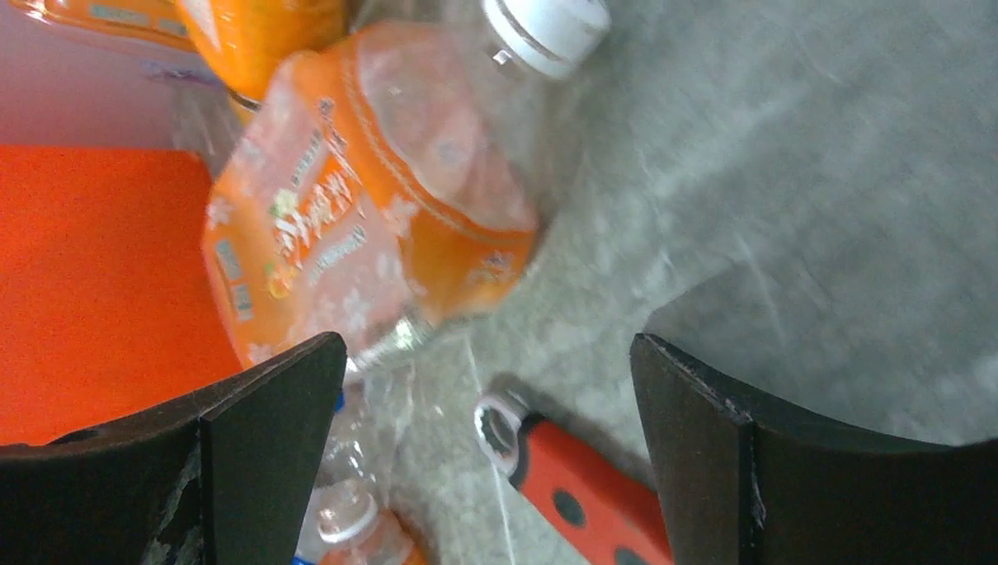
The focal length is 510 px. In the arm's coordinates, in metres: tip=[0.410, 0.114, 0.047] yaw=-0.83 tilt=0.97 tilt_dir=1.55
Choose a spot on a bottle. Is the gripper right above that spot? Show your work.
Bottle: pixel (383, 187)
Going straight down, the gripper lands at: (569, 316)
Offset right in the image ≈ -0.024 m
Offset up in the image ≈ 0.045 m
Image right, in the arm's axes = (cos(yaw), sin(yaw)) = (cos(-0.83), sin(-0.83)) = (0.675, -0.738)
Image up, in the arm's axes = (-sin(yaw), cos(yaw)) = (0.738, 0.675)
Move = offset right × image right + offset up × image up = -0.024 × (0.675, -0.738) + 0.045 × (0.738, 0.675) = (0.017, 0.048) m
Goal = tip + move = (0.410, 0.114) + (0.017, 0.048) = (0.427, 0.162) m
Length of the move = √(0.017² + 0.048²) = 0.051 m
Lined up (within 0.02 m)? 0.051 ≥ 0.02, so no
